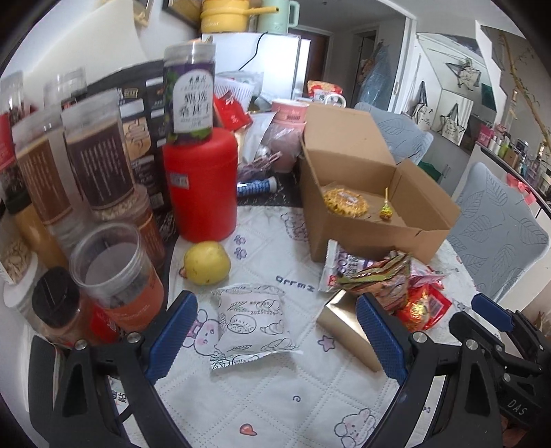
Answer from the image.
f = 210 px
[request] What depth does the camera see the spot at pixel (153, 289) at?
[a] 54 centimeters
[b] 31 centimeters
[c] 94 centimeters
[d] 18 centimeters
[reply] [d] 18 centimeters
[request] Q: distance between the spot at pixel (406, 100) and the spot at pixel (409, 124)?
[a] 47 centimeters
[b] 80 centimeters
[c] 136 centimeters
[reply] [c] 136 centimeters
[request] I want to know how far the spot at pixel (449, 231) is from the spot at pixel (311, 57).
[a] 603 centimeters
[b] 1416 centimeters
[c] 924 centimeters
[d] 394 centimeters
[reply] [d] 394 centimeters
